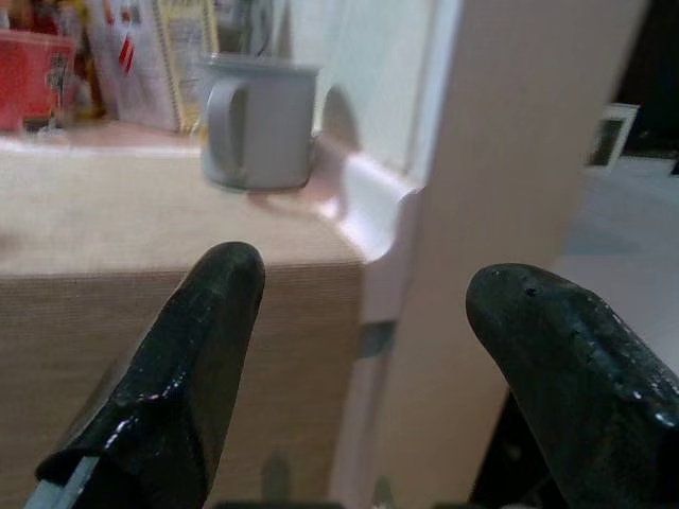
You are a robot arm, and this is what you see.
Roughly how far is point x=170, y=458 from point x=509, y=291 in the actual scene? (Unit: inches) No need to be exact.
3 inches.

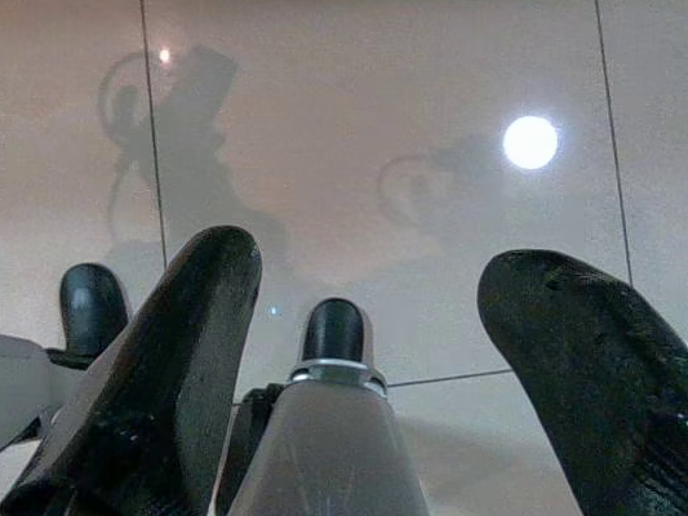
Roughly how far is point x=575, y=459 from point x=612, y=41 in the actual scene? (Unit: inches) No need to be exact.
28 inches.

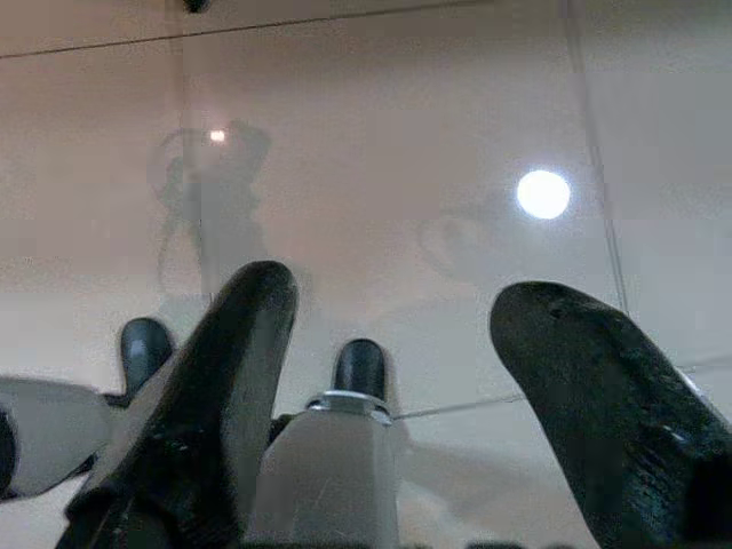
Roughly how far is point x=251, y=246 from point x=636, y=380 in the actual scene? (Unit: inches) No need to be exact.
24 inches.

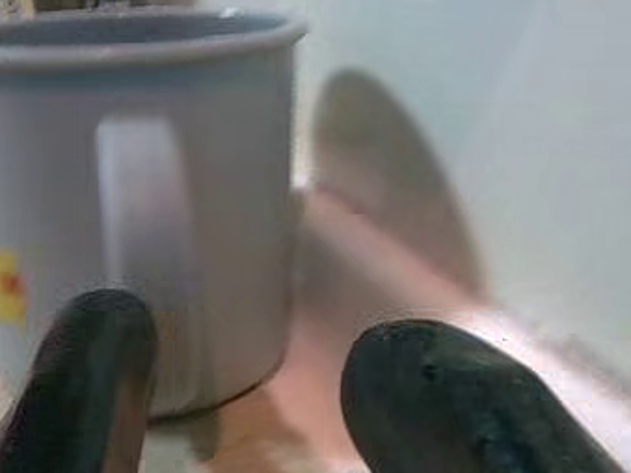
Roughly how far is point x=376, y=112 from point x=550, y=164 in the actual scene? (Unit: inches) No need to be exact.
2 inches.

